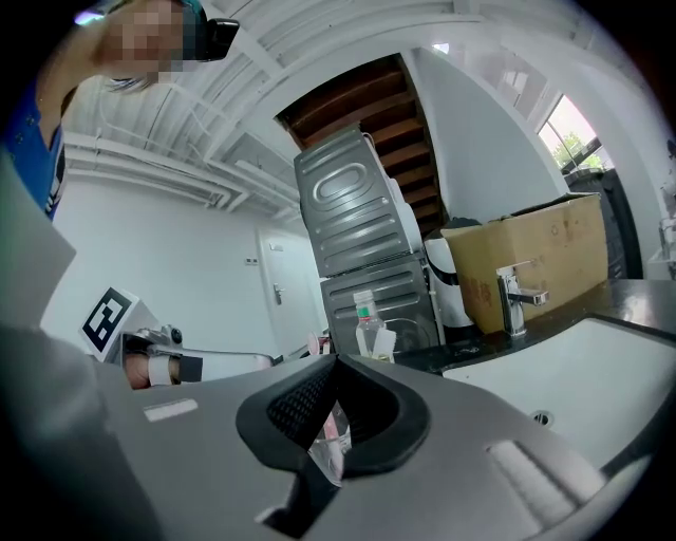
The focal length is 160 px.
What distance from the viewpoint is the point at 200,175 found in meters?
1.27

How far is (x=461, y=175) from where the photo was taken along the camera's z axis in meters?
1.18

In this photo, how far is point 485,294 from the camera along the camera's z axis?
1.498ft

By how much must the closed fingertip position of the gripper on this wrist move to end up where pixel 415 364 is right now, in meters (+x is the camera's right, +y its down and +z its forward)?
(0.200, 0.164, 0.234)

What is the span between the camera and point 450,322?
1115 mm

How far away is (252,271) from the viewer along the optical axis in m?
2.23

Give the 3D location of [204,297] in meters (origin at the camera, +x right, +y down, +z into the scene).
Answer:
(-1.532, 0.255, 1.545)

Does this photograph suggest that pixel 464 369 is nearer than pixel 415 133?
Yes

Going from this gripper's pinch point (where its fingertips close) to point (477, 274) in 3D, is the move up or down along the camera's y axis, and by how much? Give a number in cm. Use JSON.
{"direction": "up", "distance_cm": 5.8}

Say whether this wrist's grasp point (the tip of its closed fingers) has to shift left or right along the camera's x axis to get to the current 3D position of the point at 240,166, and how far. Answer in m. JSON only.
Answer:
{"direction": "left", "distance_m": 1.060}

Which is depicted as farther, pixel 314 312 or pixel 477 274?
pixel 314 312

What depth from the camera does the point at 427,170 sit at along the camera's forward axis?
5.144 ft

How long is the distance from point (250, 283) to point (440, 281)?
230.7 centimetres

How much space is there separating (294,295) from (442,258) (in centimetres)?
240.7

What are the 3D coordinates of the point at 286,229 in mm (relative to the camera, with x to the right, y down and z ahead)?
(-999, -914, 3072)

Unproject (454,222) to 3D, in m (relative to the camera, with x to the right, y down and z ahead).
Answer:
(0.932, -0.419, 1.067)

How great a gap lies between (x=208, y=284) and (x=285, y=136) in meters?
1.85

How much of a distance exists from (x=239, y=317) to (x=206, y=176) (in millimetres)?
1744

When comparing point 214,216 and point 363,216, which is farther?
point 214,216

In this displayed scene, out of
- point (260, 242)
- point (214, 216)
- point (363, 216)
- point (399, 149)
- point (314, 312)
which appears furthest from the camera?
point (314, 312)

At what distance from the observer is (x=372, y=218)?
2.369ft

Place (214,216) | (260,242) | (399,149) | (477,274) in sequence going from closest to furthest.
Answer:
(477,274) → (399,149) → (214,216) → (260,242)

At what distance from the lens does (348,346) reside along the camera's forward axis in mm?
785

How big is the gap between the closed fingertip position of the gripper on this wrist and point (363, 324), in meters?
0.23

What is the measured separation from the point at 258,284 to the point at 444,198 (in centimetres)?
288.0

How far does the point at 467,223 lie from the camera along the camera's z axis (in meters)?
1.01

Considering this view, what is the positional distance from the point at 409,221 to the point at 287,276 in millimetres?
2485
